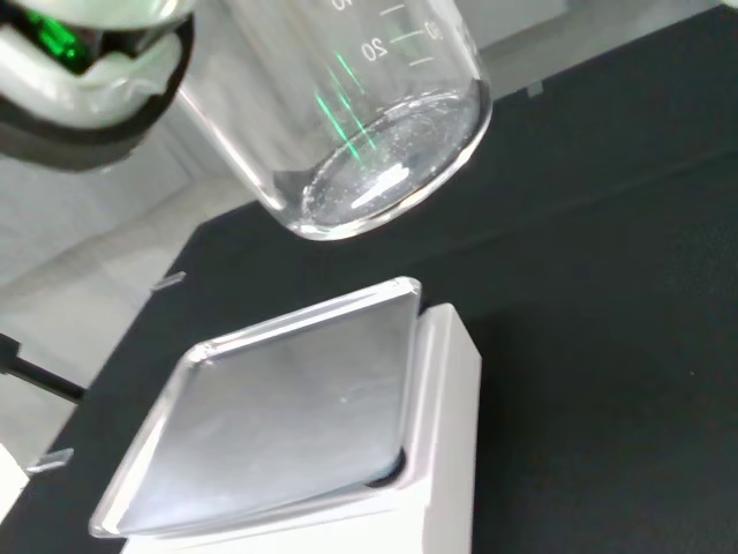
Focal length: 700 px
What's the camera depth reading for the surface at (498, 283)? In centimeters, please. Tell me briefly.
53.2cm, roughly.
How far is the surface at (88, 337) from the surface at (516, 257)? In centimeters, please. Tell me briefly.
Roughly 114.7cm.
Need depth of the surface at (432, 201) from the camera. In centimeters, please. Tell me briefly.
Somewhere near 69.9cm.
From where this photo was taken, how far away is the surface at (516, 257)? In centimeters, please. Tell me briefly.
Close to 55.0cm.
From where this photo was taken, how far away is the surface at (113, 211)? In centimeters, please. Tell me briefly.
Approximately 129.7cm.
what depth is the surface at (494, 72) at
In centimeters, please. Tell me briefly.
The surface at (494, 72) sits about 109.9cm away.
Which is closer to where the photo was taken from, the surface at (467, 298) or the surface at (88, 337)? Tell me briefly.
The closer one is the surface at (467, 298).
